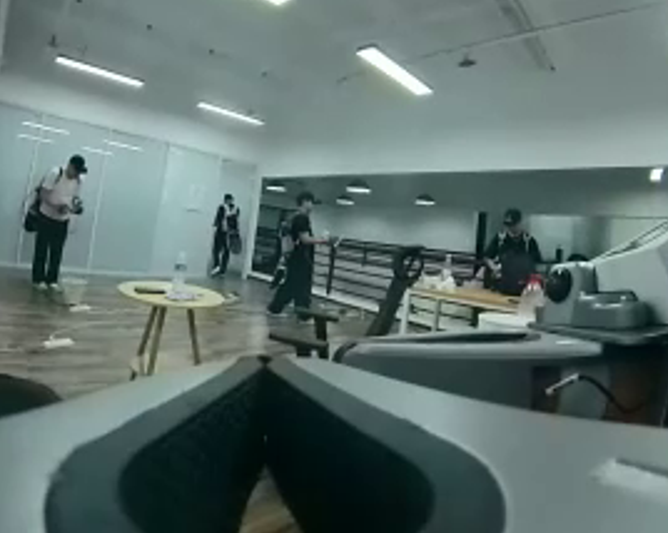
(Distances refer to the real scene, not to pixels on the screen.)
The straight-line distance between the spot at pixel [198, 183] and the spot at pixel [532, 53] is 4.78 m.
The z-distance from the camera to the spot at pixel [11, 43] is 3.19 m.
The spot at pixel [529, 41] has a depth from the camera of 3.22 m.
